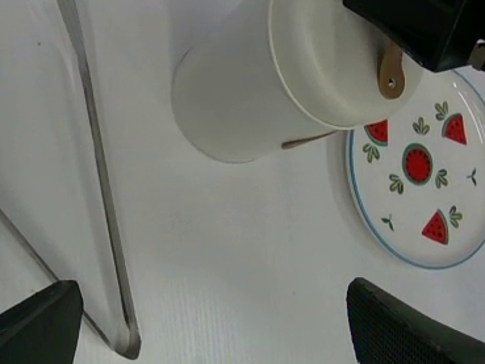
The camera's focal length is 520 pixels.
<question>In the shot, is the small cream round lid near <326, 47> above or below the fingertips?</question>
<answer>above</answer>
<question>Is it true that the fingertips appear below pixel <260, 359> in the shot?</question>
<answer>no</answer>
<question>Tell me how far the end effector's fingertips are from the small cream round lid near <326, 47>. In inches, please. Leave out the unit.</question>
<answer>6.8</answer>
